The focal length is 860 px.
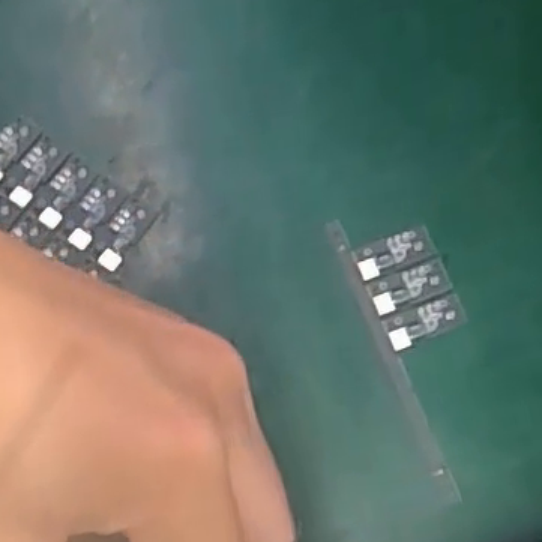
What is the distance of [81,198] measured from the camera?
0.275m

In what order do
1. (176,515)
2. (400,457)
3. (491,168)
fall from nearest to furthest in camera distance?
(176,515)
(400,457)
(491,168)

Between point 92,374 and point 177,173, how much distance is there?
125mm

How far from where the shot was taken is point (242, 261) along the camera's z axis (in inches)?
10.92

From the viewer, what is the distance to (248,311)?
0.894 ft

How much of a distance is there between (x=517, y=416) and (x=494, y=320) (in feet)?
0.102

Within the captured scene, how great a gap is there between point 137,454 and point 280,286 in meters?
0.119

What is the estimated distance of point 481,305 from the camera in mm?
280

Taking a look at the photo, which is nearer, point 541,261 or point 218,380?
point 218,380

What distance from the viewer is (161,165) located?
0.283 meters

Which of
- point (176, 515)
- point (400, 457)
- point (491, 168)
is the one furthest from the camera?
point (491, 168)

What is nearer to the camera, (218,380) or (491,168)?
(218,380)

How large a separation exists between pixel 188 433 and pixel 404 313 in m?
0.125

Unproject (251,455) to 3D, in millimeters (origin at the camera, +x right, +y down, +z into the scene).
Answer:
(-4, 41, 190)

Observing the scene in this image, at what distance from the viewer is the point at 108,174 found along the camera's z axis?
280 millimetres

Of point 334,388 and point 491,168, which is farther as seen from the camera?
point 491,168

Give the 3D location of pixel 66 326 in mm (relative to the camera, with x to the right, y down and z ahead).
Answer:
(-42, 11, 175)

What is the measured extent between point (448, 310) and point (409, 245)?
2.4cm

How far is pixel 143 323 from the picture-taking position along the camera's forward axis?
0.604 ft

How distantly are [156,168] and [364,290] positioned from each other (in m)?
0.079

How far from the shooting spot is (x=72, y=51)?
29.0 centimetres

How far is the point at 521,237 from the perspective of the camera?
289 mm

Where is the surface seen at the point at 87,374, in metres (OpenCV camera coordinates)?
(-0.037, 0.021, 0.169)
